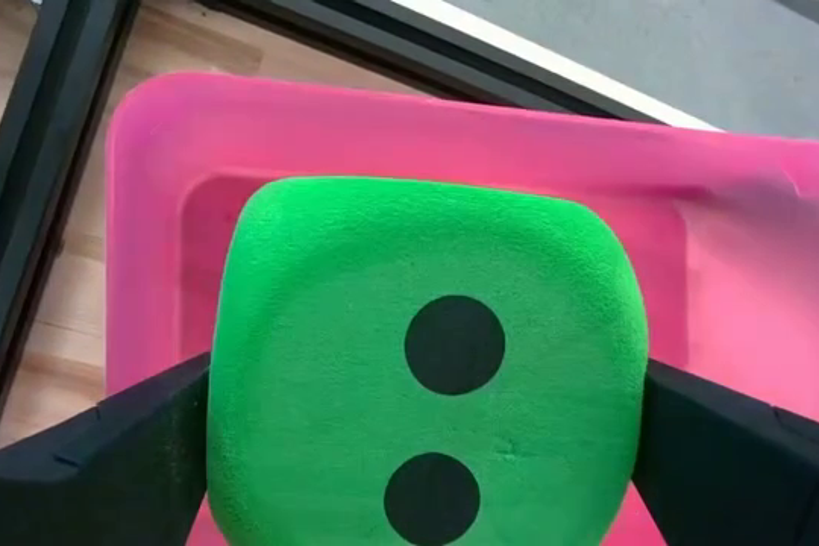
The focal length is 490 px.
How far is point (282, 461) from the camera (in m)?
0.08
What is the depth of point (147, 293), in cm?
17.0
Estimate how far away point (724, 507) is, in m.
0.07
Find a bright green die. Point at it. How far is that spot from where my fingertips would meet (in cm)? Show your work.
Where the fingertips would meet: at (418, 363), depth ≈ 11.0 cm
Bright green die: at (429, 363), depth ≈ 8.4 cm
Forward = object depth - fingertip depth = 8.4 - 11.0 = -2.6 cm
Right of the fingertips ≈ 0.0 cm
Down from the fingertips ≈ -0.4 cm
Distance = sqrt(forward^2 + right^2 + down^2) = sqrt((-2.6)^2 + 0.0^2 + (-0.4)^2) = 2.6 cm
